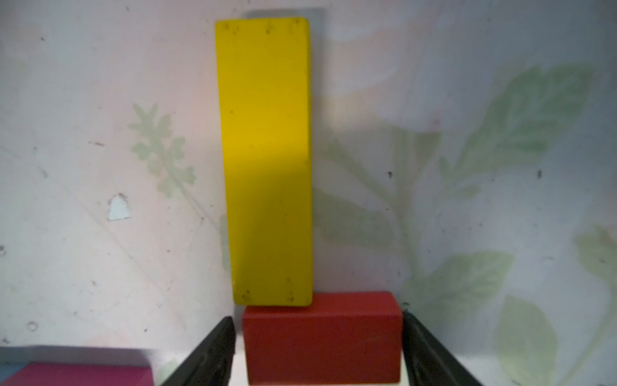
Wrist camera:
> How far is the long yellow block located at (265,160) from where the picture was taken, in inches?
Roughly 2.9 inches from the viewpoint.
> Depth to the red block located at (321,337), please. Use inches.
I'd estimate 3.1 inches.
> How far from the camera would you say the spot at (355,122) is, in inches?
Depth: 3.3 inches.
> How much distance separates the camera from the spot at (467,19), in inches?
Somewhere near 3.0 inches.
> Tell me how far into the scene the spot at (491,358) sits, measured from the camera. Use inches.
It's 3.8 inches away.
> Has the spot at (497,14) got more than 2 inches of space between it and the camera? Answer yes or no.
yes
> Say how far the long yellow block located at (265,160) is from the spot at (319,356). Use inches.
roughly 2.7 inches
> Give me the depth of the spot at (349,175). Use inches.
Maybe 3.4 inches.
